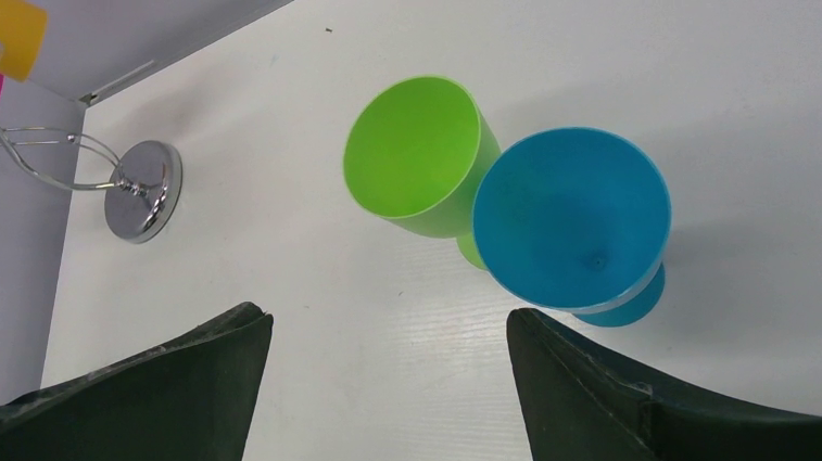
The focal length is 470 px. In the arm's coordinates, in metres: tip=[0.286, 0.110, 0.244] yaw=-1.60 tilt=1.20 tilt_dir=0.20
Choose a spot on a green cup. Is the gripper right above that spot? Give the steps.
Green cup: pixel (422, 152)
Going straight down, the gripper lands at: (551, 354)
Offset right in the image ~ -0.044 m
Offset up in the image ~ 0.121 m
Image right, in the arm's axes = (cos(yaw), sin(yaw)) = (cos(-1.60), sin(-1.60)) = (-0.029, -1.000)
Image up, in the arm's axes = (-sin(yaw), cos(yaw)) = (1.000, -0.029)
Move = offset right * image right + offset up * image up = -0.044 * (-0.029, -1.000) + 0.121 * (1.000, -0.029) = (0.122, 0.040) m
Goal = tip + move = (0.286, 0.110) + (0.122, 0.040) = (0.408, 0.150) m
Distance to move = sqrt(0.122**2 + 0.040**2) = 0.128 m
Lined up (within 0.02 m)? 0.128 >= 0.02, so no
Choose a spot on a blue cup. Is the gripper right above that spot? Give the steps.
Blue cup: pixel (572, 197)
Going straight down, the gripper lands at: (551, 354)
Offset right in the image ~ 0.041 m
Offset up in the image ~ 0.079 m
Image right, in the arm's axes = (cos(yaw), sin(yaw)) = (cos(-1.60), sin(-1.60)) = (-0.029, -1.000)
Image up, in the arm's axes = (-sin(yaw), cos(yaw)) = (1.000, -0.029)
Move = offset right * image right + offset up * image up = 0.041 * (-0.029, -1.000) + 0.079 * (1.000, -0.029) = (0.078, -0.043) m
Goal = tip + move = (0.286, 0.110) + (0.078, -0.043) = (0.364, 0.067) m
Distance to move = sqrt(0.078**2 + (-0.043)**2) = 0.089 m
Lined up (within 0.02 m)? 0.089 >= 0.02, so no
